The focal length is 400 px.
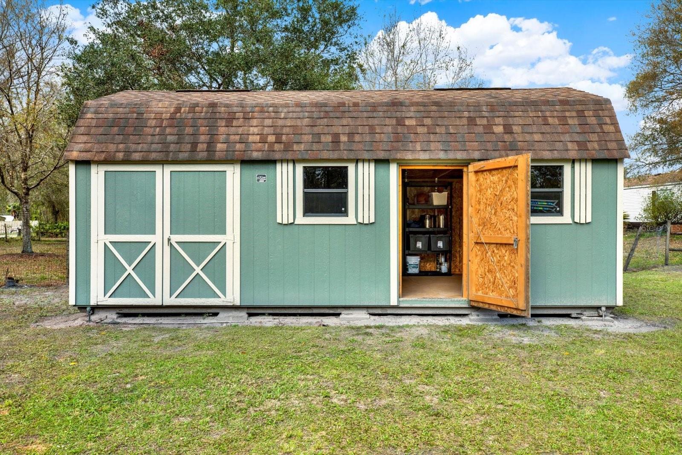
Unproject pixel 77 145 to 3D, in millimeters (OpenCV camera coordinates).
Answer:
(-3628, -1132, 5559)

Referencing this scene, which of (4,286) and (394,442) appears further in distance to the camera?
(4,286)

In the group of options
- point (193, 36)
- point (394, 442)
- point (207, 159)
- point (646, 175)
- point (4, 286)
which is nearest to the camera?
point (394, 442)

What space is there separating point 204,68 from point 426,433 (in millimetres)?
15012

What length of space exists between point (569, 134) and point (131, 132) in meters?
6.14

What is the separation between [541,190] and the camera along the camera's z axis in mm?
5566

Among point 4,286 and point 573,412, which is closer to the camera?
point 573,412

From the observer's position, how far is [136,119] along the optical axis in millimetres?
5844

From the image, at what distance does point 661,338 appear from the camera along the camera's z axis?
4.58 metres

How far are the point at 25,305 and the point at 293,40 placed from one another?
13.0 meters

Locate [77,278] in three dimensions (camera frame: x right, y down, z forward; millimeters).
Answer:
(-3655, 710, 5609)

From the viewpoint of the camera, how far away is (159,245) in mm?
5629

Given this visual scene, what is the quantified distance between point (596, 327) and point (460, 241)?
11.6 feet

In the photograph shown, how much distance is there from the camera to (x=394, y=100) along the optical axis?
20.1 feet

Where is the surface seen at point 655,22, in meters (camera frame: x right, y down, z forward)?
(12.36, -8.06, 15.88)

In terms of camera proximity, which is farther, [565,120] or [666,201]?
[666,201]

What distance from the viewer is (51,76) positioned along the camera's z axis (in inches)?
533

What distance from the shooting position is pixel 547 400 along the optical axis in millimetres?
3010

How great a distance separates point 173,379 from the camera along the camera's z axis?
134 inches

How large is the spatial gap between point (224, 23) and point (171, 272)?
12.2 m

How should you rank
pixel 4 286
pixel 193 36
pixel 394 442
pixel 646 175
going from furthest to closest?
pixel 646 175, pixel 193 36, pixel 4 286, pixel 394 442

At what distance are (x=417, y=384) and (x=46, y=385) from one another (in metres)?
3.03

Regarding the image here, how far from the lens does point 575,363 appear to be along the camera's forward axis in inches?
150
